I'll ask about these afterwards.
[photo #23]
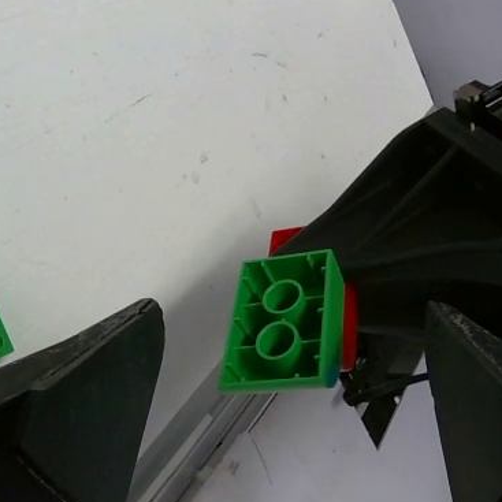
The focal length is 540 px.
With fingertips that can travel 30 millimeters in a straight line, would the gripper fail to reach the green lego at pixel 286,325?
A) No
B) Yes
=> A)
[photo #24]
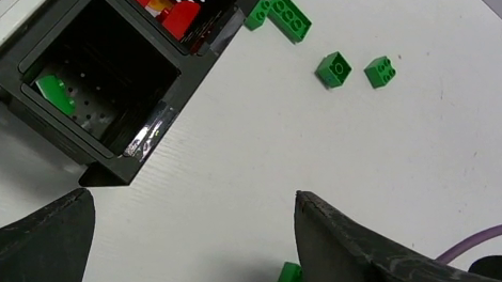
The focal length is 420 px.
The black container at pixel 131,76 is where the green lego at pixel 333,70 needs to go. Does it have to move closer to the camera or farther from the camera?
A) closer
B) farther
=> A)
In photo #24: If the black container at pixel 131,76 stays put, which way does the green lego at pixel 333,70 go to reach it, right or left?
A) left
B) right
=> A)
